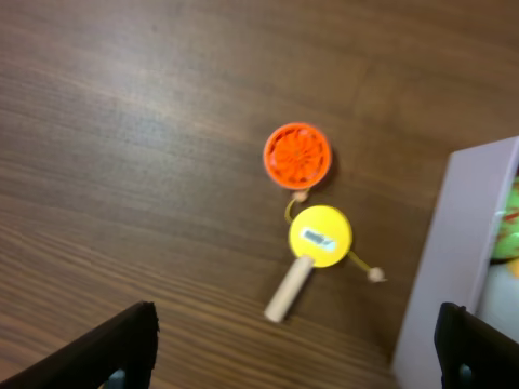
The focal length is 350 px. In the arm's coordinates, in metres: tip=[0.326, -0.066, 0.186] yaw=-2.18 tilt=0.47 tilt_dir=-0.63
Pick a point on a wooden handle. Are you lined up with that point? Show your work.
Wooden handle: at (296, 275)
Where the gripper would land: (295, 240)
Gap right in the picture ~ 0.001 m
Gap up in the picture ~ -0.027 m
Picture right, in the arm's axes = (cos(yaw), sin(yaw)) = (cos(-2.18), sin(-2.18)) = (-0.572, -0.820)
Picture up, in the arm's axes = (-sin(yaw), cos(yaw)) = (0.820, -0.572)
Move = gap right * picture right + gap up * picture up = 0.001 * (-0.572, -0.820) + (-0.027) * (0.820, -0.572) = (-0.023, 0.015) m
New position = tip + move = (0.326, -0.066) + (-0.023, 0.015) = (0.303, -0.051) m
Length of the move = sqrt((-0.023)**2 + 0.015**2) = 0.027 m
Lined up (within 0.02 m)? 0.027 >= 0.02, so no
